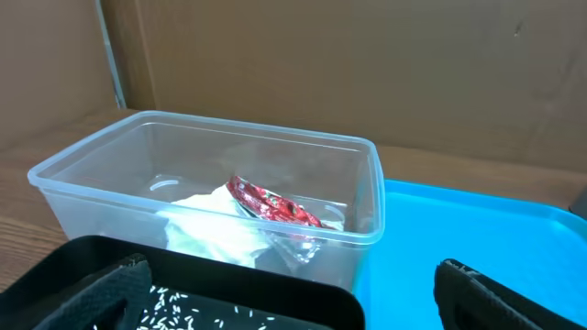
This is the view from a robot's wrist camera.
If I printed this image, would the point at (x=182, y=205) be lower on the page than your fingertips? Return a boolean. false
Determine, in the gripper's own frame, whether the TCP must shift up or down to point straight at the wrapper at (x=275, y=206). down
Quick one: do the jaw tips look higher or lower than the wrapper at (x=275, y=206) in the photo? lower
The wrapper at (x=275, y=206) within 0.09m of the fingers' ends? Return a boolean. false
